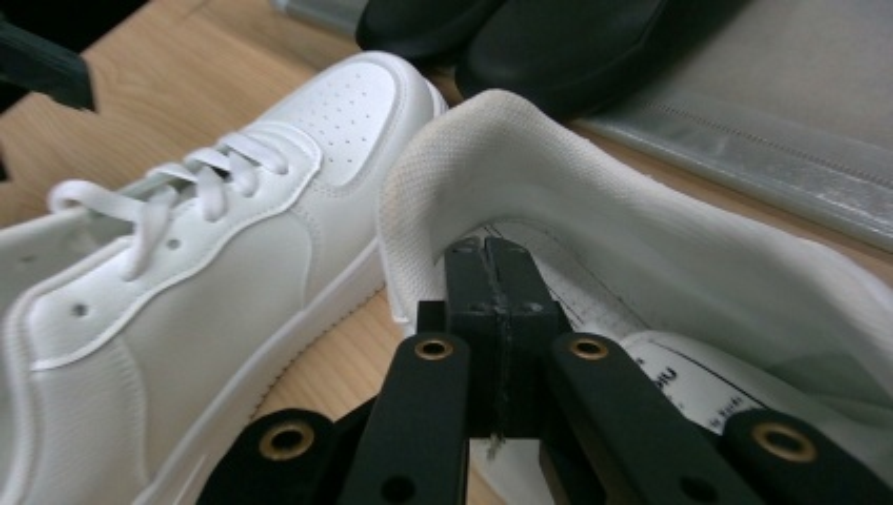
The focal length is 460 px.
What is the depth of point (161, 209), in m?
0.149
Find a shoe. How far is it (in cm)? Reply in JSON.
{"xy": [165, 310], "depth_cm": 14.3}
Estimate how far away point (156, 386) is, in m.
0.147
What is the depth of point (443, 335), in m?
0.075
